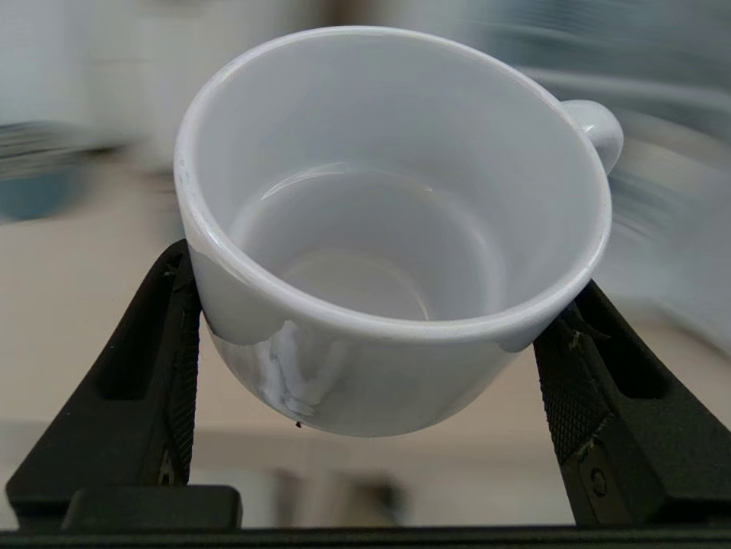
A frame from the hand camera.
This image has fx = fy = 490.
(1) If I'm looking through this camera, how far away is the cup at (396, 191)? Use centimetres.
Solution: Around 13.5 cm
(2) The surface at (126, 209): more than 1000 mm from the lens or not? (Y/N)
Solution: N
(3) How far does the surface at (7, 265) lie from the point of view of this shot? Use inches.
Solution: Around 17.9 in
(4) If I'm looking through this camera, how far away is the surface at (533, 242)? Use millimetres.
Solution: Around 112 mm
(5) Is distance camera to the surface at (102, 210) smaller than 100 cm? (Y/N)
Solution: Y
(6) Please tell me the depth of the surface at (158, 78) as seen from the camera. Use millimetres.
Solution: Around 462 mm
